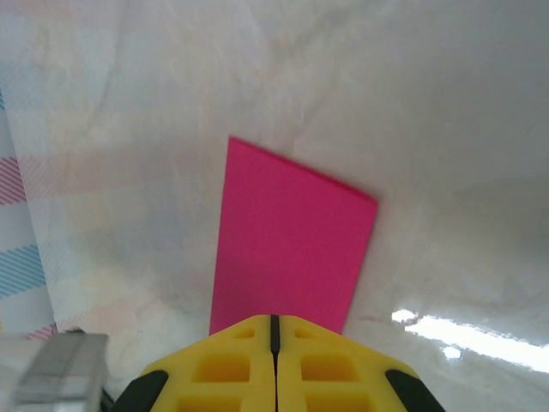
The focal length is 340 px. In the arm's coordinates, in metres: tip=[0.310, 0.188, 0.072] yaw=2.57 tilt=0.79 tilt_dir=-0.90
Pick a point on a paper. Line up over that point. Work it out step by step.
Paper: pixel (296, 227)
Going straight down, the gripper lands at: (381, 267)
Error right in the image ≈ -0.045 m
Error up in the image ≈ 0.009 m
Image right, in the arm's axes = (cos(yaw), sin(yaw)) = (cos(2.57), sin(2.57)) = (-0.841, 0.541)
Image up, in the arm's axes = (-sin(yaw), cos(yaw)) = (-0.541, -0.841)
Move = error right × image right + error up × image up = -0.045 × (-0.841, 0.541) + 0.009 × (-0.541, -0.841) = (0.033, -0.032) m
Target = tip + move = (0.310, 0.188) + (0.033, -0.032) = (0.343, 0.156) m
Length of the move = √(0.033² + (-0.032)²) = 0.046 m
Already lined up (within 0.02 m)? 0.046 ≥ 0.02, so no
